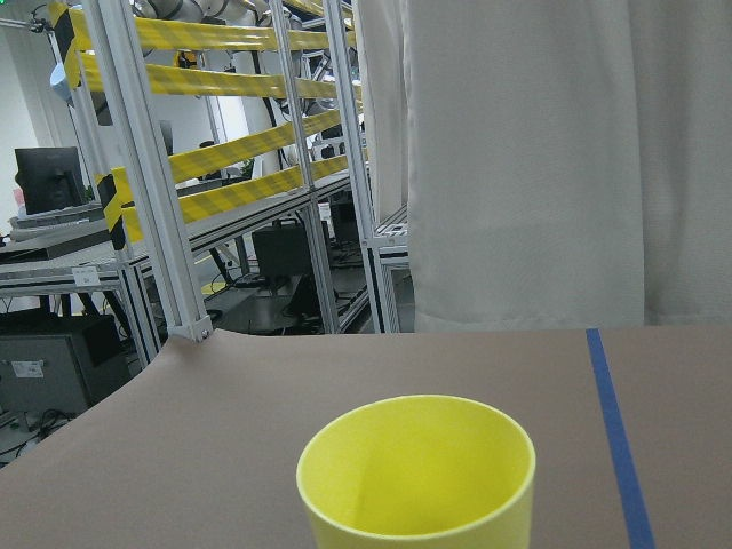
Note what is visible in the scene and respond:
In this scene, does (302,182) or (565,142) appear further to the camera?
(302,182)

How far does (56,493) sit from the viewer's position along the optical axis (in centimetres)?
35.1

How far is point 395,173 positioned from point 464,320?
0.424 m

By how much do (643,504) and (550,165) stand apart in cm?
80.7

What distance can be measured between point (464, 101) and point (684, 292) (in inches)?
20.76

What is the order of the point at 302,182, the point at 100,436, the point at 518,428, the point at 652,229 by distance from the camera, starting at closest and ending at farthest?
the point at 518,428
the point at 100,436
the point at 652,229
the point at 302,182

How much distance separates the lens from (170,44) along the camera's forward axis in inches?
64.75

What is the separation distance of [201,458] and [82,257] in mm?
1340

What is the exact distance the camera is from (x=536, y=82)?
3.098 feet

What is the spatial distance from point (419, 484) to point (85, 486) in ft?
0.842

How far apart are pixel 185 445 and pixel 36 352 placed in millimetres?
1799

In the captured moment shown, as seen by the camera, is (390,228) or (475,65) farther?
(390,228)

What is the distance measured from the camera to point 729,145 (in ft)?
2.890

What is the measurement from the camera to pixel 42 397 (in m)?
1.915

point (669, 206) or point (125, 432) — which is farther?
point (669, 206)

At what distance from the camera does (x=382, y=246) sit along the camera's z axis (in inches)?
43.95

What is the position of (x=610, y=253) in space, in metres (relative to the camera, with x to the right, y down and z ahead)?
(0.434, -0.042, 0.945)

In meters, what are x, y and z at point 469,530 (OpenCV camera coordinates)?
(0.027, 0.067, 0.140)

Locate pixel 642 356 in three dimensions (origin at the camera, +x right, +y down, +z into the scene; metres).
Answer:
(0.207, 0.060, 0.397)

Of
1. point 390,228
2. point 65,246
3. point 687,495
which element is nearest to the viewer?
point 687,495

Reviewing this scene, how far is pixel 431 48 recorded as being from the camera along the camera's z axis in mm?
970

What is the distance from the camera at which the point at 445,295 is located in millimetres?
1088

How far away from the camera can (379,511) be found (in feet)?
0.701
